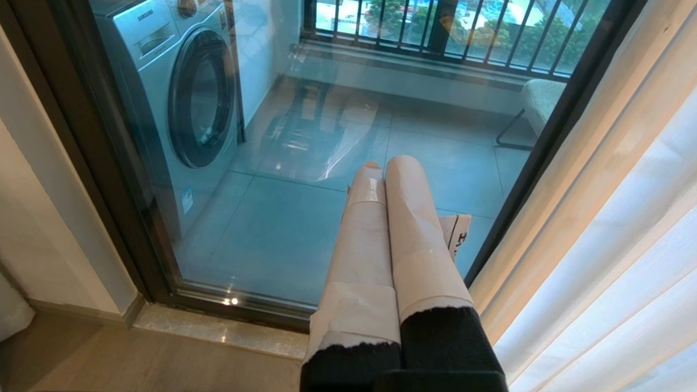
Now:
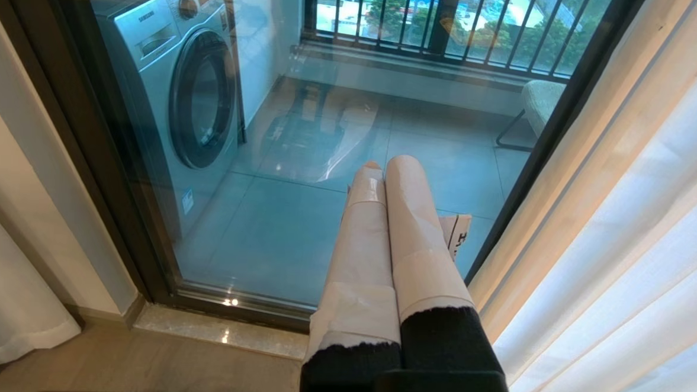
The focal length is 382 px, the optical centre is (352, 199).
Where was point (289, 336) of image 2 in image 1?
[289, 336]
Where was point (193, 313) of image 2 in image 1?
[193, 313]
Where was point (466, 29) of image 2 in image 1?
[466, 28]
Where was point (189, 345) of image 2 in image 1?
[188, 345]
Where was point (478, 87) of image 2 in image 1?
[478, 86]
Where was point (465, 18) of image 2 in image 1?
[464, 16]
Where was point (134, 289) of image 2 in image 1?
[133, 288]
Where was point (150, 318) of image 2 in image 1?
[150, 318]
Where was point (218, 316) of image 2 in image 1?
[218, 316]
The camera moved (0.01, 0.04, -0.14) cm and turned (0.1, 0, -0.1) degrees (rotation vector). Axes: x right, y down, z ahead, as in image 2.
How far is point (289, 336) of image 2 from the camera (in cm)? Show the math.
Match in image 1: (289, 336)
Lens distortion: small
Without the rotation = (289, 336) rotated by (-0.1, 0, 0.1) degrees = (289, 337)
Shift in y = 337 - 336 = 1 px, too small to triangulate
Depth by eye: about 127.6 cm
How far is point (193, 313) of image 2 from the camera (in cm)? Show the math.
Match in image 1: (193, 313)
Lens distortion: small
Without the rotation = (193, 313) rotated by (-0.1, 0, 0.1) degrees = (193, 313)
Shift in x = 193 - 193 = 0 px, too small to triangulate
Depth by eye: about 128.7 cm
